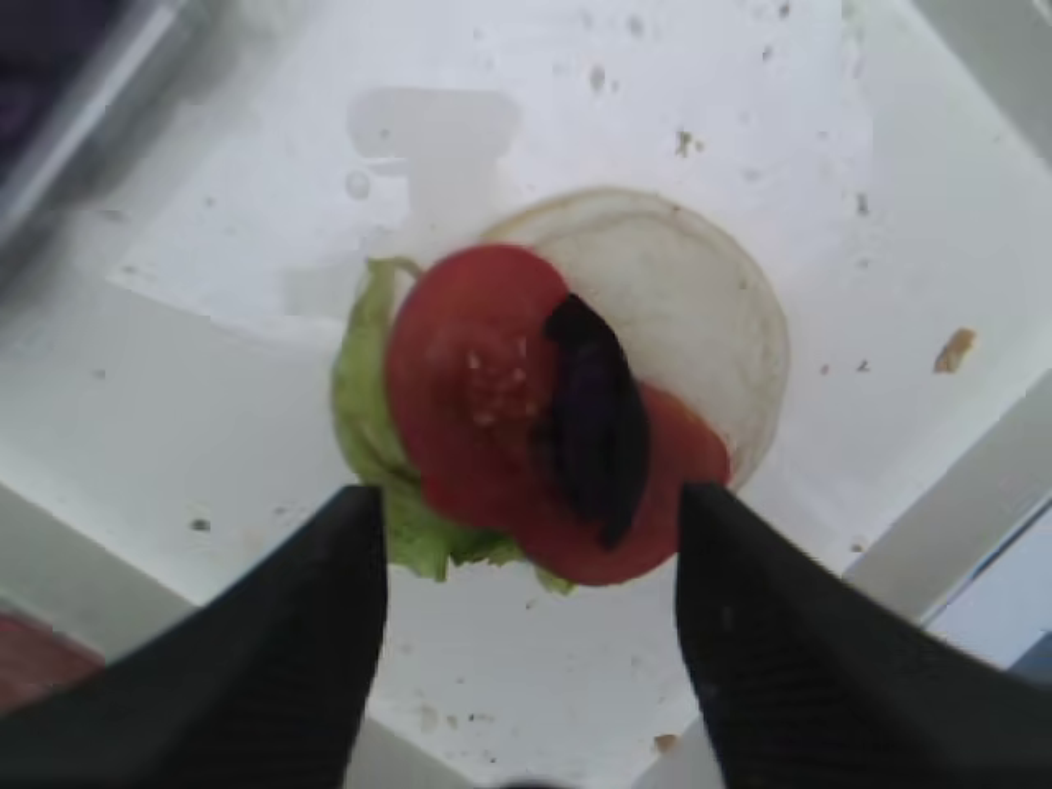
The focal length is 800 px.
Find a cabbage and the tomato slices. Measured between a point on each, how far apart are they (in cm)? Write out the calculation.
Cabbage: at (592, 419), depth ≈ 17.0 cm
Tomato slices: at (469, 387), depth ≈ 17.7 cm
Gap across the image ≈ 2.7 cm
Depth gap = 17.7 − 17.0 = 0.7 cm
Total distance = √(gap across the image² + depth gap²) = √(2.7² + 0.7²) = 2.8 cm
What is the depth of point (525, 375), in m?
0.179
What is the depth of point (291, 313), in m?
0.198
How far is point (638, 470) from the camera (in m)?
0.176
